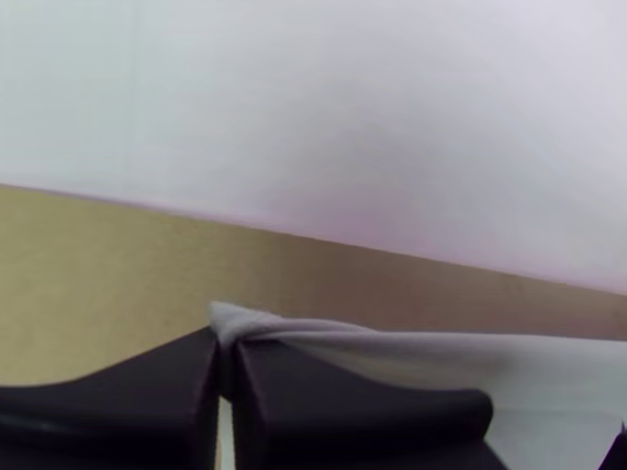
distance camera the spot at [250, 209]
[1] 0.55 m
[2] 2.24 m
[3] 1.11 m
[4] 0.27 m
4
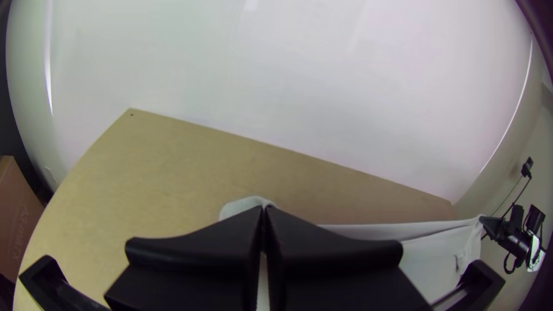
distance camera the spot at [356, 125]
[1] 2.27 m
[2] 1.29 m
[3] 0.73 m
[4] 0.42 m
4
